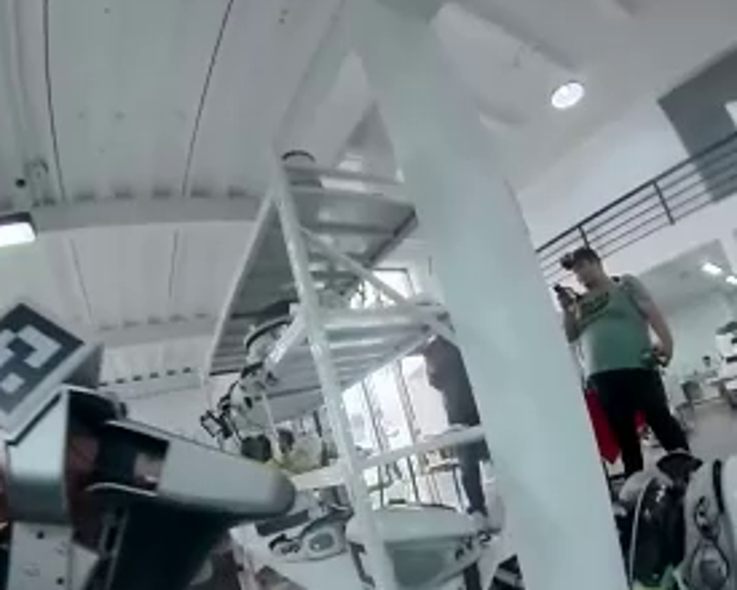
Q1. Checking: how far is the point at (481, 470) from my camera right now?
A1. 2.37 meters.

Q2. what is distance of the point at (62, 183) to the camera
A2. 1.92 meters.

Q3. dist the point at (62, 183) to the point at (690, 215)?
A3. 6.15 meters.

